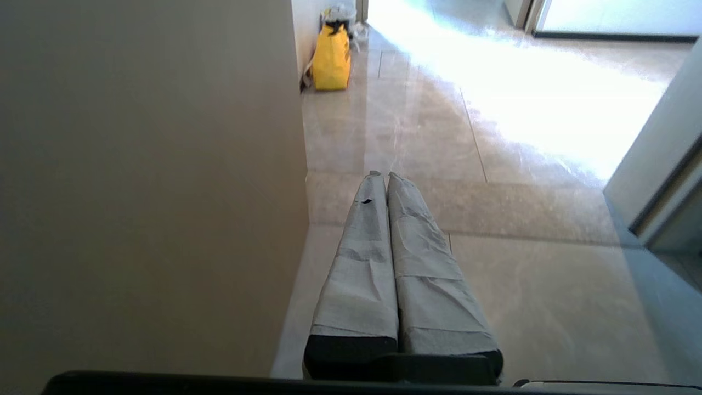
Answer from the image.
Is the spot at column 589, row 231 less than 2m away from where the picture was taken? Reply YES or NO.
YES

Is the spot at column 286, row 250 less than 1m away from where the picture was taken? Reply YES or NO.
YES

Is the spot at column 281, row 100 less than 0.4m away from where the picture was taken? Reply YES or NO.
NO

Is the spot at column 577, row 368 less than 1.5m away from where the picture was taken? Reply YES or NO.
YES

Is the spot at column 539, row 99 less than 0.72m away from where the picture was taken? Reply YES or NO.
NO

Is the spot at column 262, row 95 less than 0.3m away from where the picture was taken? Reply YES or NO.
NO

